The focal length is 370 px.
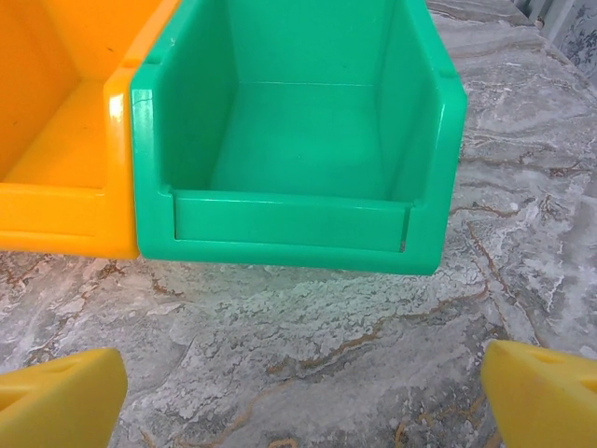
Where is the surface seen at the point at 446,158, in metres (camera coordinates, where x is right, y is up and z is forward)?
(0.053, 0.024, 0.132)

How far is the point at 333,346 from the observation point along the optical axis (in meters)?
0.15

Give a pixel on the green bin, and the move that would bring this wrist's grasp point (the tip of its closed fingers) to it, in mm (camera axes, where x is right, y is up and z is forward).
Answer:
(290, 229), offset (-5, 34, 49)

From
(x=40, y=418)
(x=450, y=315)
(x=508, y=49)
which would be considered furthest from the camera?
(x=508, y=49)

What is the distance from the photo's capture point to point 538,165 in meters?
0.22

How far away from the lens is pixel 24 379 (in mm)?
74

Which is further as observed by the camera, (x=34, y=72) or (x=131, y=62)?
(x=34, y=72)

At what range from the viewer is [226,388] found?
144mm

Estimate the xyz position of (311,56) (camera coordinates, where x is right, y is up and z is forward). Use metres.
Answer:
(0.008, 0.113, 0.245)

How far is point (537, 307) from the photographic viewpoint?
163mm

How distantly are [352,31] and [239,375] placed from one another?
21.1 cm

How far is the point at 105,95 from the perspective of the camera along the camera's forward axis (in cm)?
13.5

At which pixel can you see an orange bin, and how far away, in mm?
(56, 219), 147 mm

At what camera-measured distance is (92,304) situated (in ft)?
0.55

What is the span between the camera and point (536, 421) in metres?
0.07

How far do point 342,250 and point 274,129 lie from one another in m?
0.12

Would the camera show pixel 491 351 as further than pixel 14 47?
No

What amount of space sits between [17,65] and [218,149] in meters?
0.13
